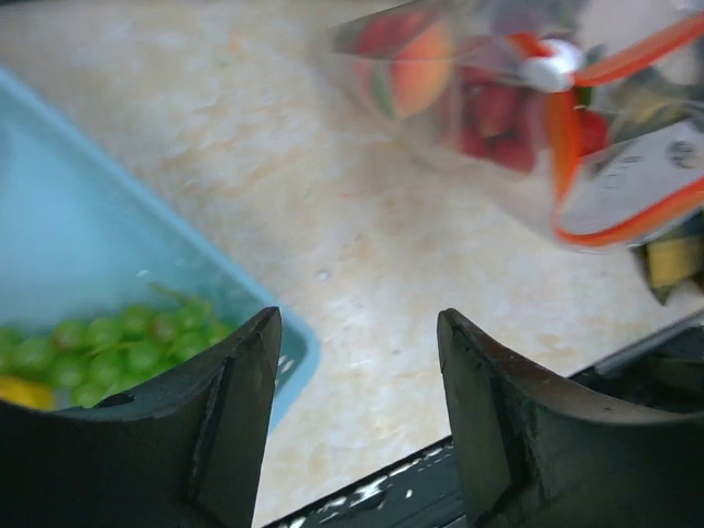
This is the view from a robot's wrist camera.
The forward distance from the fingertips along the tool axis to the light blue basket near (86, 235) is 0.11 meters.
For alignment with the light blue basket near (86, 235), the direction of travel is left.
